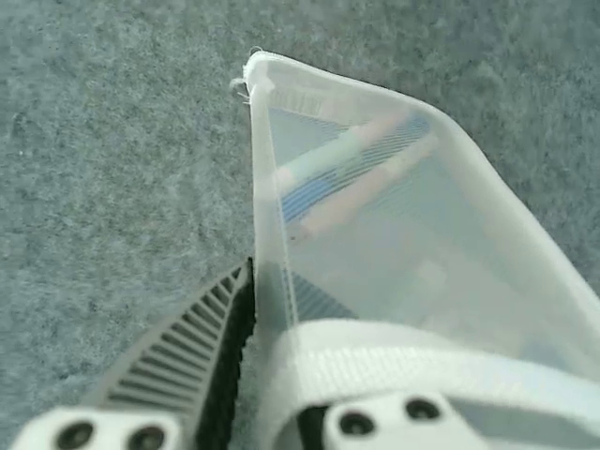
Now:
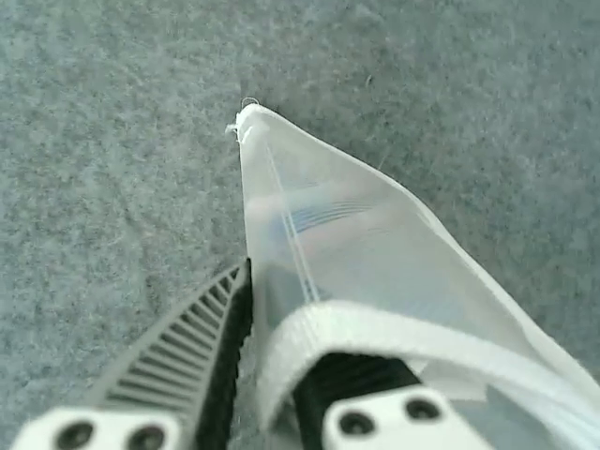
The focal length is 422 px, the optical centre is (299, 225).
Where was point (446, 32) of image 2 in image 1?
[558, 111]
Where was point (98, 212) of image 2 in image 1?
[173, 222]
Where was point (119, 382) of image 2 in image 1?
on the gripper
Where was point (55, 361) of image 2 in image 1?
[97, 359]
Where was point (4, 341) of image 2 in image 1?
[51, 330]
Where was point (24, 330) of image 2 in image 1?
[74, 323]
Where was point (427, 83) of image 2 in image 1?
[524, 159]
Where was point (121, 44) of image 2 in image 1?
[236, 58]
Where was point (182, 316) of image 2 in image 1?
on the gripper
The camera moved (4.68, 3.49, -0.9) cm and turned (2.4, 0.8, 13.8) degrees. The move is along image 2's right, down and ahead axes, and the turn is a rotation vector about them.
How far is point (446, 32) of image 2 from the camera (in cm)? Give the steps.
In image 1: (558, 111)
Lens distortion: small
Without the rotation = (558, 111) rotated by (-2.4, -0.8, -13.8) degrees = (515, 74)
Parallax in x = 515 − 446 = 69 px
Pixels from centre = 515 − 299 = 216 px
Depth = (focal length × move right − pixels from centre × move ahead) / parallax = (422 × 4.68 − 216 × (-0.9)) / 69 = (1974.96 − (-194.4)) / 69 = 2169.36 / 69 = 31.4 cm
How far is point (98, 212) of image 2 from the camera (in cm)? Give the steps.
In image 1: (173, 222)
Lens distortion: small
Without the rotation = (173, 222) rotated by (-2.4, -0.8, -13.8) degrees = (171, 271)
Parallax in x = 171 − 98 = 73 px
Pixels from centre = 171 − 299 = -128 px
Depth = (focal length × move right − pixels from centre × move ahead) / parallax = (422 × 4.68 − (-128) × (-0.9)) / 73 = (1974.96 − 115.2) / 73 = 1859.76 / 73 = 25.5 cm
